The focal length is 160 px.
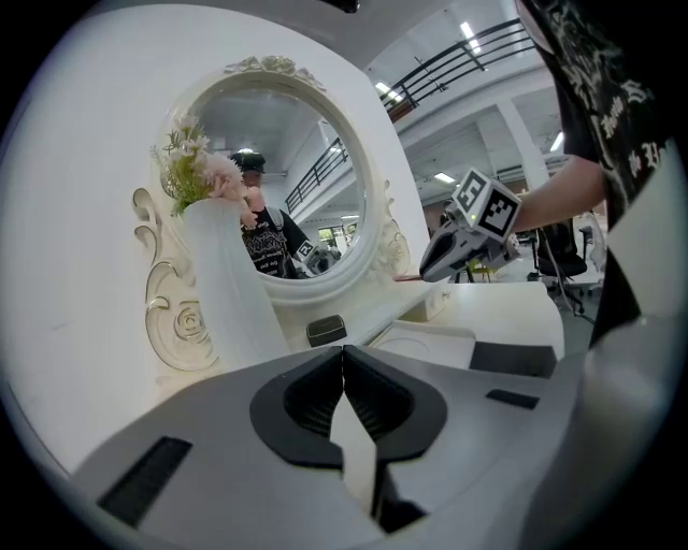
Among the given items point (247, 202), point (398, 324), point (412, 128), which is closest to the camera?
point (247, 202)

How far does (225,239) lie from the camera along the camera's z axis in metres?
0.161

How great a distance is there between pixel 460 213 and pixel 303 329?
13.37 inches

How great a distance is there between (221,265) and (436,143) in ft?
10.930

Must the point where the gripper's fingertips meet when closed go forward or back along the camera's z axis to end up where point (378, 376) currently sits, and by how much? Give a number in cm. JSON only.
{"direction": "back", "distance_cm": 4.4}

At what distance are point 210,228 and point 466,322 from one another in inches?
19.82

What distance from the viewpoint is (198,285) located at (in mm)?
147

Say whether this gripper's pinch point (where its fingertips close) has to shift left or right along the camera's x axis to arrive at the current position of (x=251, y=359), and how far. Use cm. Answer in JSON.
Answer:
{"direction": "left", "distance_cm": 11.4}

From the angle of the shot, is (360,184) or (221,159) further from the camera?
(360,184)

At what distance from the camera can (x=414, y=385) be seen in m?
0.055

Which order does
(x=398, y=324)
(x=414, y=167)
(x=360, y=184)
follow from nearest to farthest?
(x=398, y=324) < (x=360, y=184) < (x=414, y=167)

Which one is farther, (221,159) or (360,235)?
(360,235)

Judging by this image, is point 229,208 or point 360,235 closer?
point 229,208

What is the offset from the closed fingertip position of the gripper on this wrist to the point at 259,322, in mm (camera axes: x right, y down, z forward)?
(-109, 8, 68)

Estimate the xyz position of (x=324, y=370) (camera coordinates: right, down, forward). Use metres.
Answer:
(-0.010, 0.053, 0.079)

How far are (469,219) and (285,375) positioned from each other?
0.261 metres

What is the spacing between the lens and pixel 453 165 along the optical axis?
2949 mm

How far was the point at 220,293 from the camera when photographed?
15.1cm

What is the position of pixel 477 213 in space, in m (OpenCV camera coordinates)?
(0.174, -0.076, 0.167)

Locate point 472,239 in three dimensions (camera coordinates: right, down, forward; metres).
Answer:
(0.196, -0.050, 0.205)

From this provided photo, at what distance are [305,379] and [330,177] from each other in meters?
3.770

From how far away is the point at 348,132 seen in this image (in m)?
0.404

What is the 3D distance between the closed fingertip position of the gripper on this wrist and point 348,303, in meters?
0.265

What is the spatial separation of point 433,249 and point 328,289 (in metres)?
0.220

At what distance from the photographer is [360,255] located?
38.6cm

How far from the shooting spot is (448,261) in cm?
23.7

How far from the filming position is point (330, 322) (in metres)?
0.286
